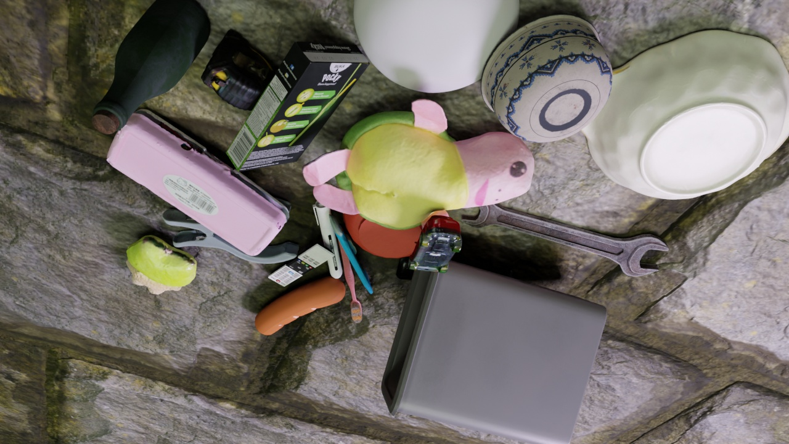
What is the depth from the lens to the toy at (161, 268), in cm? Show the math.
Edge pixels: (126, 262), (196, 262)
Actual size parallel to the image plane ≈ 9.5 cm
Size in pixels = 196 − 126 = 70 px
Focal length ≈ 570 px
Distance from the camera = focal length × actual size / size in pixels = 570 × 9.5 / 70 = 77.4 cm
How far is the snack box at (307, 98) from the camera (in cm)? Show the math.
Edge pixels: (338, 43), (243, 170)
Actual size parallel to the image plane ≈ 15.4 cm
Size in pixels = √((338 − 243)² + (170 − 43)²) = 159 px
Distance from the camera = focal length × actual size / size in pixels = 570 × 15.4 / 159 = 55.2 cm
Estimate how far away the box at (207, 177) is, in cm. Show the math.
Edge pixels: (117, 131), (276, 235)
Actual size parallel to the image plane ≈ 21.3 cm
Size in pixels = √((276 − 117)² + (235 − 131)²) = 190 px
Distance from the camera = focal length × actual size / size in pixels = 570 × 21.3 / 190 = 63.9 cm
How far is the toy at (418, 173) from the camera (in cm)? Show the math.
Edge pixels: (317, 201), (520, 139)
Actual size parallel to the image plane ≈ 22.1 cm
Size in pixels = √((520 − 317)² + (201 − 139)²) = 212 px
Distance from the camera = focal length × actual size / size in pixels = 570 × 22.1 / 212 = 59.4 cm
